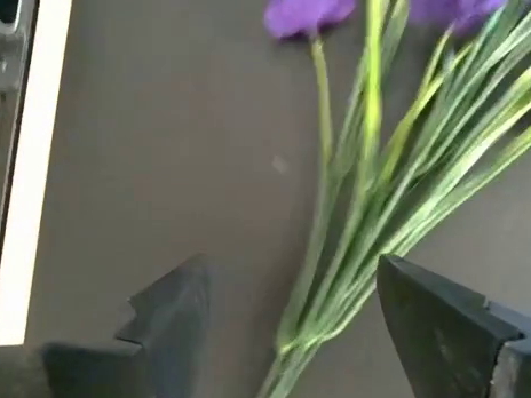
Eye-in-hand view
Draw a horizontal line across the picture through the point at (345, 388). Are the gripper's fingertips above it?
Yes.
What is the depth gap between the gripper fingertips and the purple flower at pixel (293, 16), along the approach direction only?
6.5 cm from the fingertips.
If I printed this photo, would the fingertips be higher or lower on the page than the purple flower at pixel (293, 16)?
In the photo, the fingertips appear lower than the purple flower at pixel (293, 16).
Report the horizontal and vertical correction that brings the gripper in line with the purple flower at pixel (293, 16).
Approximately 0.1 cm left and 7.5 cm up.
